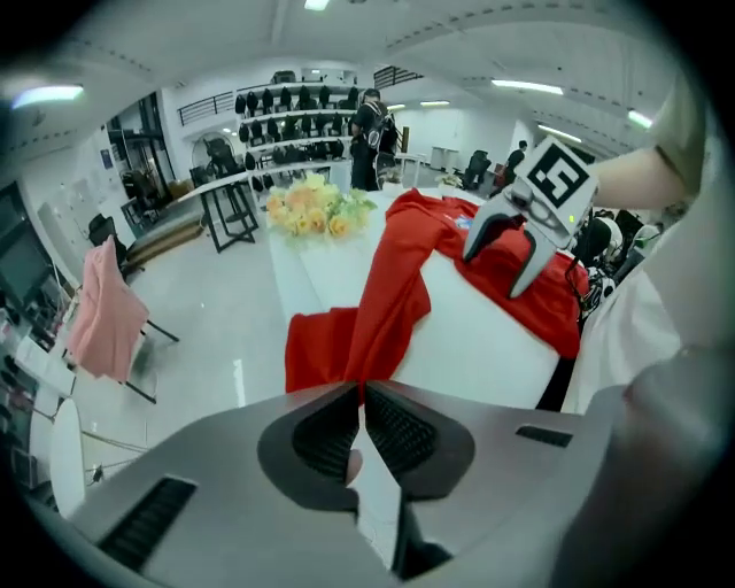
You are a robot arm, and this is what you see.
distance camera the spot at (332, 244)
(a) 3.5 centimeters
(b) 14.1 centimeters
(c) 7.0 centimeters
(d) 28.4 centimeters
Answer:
(d) 28.4 centimeters
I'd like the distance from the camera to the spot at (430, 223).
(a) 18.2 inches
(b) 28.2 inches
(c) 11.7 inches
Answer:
(c) 11.7 inches
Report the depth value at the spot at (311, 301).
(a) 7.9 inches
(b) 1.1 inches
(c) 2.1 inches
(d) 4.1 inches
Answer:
(a) 7.9 inches
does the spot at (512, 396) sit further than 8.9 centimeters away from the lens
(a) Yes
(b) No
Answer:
(a) Yes
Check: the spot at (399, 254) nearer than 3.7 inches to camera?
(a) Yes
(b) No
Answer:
(b) No
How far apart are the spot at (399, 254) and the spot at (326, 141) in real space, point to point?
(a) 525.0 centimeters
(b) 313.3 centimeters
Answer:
(b) 313.3 centimeters
